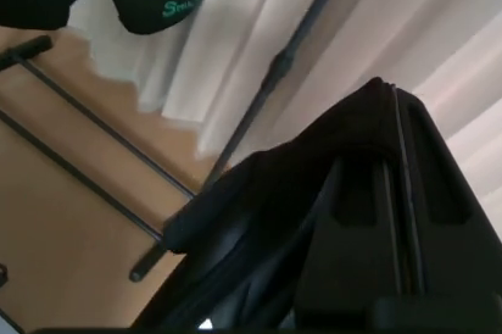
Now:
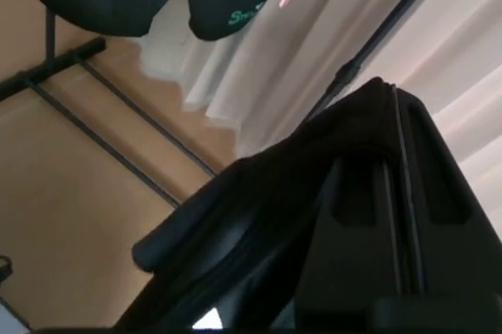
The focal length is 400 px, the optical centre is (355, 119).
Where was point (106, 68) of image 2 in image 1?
[51, 68]
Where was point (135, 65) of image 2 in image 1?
[86, 64]
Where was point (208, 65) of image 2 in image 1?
[160, 61]
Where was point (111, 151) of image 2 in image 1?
[55, 157]
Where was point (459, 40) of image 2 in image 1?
[416, 27]
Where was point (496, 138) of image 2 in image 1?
[459, 131]
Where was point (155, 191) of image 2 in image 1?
[104, 198]
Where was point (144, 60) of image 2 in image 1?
[95, 59]
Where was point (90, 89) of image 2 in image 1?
[33, 91]
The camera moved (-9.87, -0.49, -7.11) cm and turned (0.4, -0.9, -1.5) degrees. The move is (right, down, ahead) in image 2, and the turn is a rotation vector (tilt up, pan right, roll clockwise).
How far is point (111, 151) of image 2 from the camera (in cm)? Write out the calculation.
In image 1: (55, 157)
Lens distortion: small
With the camera's turn undone = (55, 157) rotated by (-0.4, 0.9, 1.5) degrees = (64, 152)
Disparity in x = 64 - 111 = -47 px
Pixels from centre = 64 - 355 = -291 px
Depth = (focal length * move right - pixels from centre * move ahead) / disparity = (400 * (-9.87) - (-291) * (-7.11)) / (-47) = (-3948 - 2069.01) / (-47) = -6017.01 / (-47) = 128.0 cm
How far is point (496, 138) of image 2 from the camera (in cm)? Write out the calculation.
In image 1: (459, 131)
Lens distortion: small
With the camera's turn undone = (459, 131) rotated by (-0.4, 0.9, 1.5) degrees = (465, 137)
Disparity in x = 465 - 496 = -31 px
Pixels from centre = 465 - 355 = 110 px
Depth = (focal length * move right - pixels from centre * move ahead) / disparity = (400 * (-9.87) - 110 * (-7.11)) / (-31) = (-3948 - (-782.1)) / (-31) = -3165.9 / (-31) = 102.1 cm
